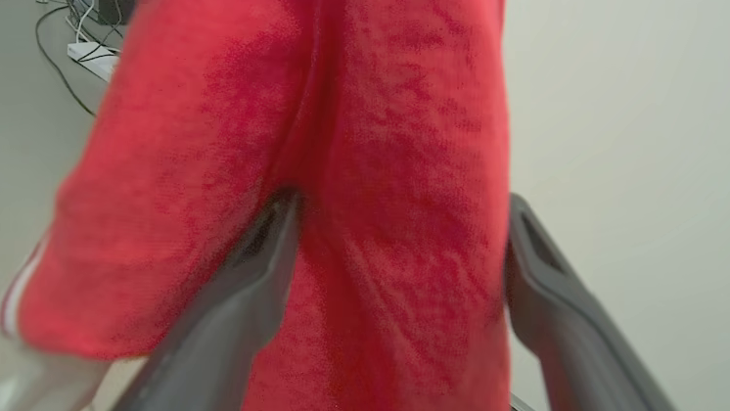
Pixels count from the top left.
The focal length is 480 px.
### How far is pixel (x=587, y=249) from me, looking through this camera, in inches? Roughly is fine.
about 23 inches

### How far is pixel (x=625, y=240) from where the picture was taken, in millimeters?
about 560 millimeters

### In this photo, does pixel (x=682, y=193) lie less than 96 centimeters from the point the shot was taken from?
yep

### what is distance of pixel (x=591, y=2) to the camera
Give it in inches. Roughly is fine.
about 20 inches

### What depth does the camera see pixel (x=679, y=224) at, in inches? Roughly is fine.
about 20 inches

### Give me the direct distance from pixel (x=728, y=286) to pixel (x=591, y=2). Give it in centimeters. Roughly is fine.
about 35 centimeters

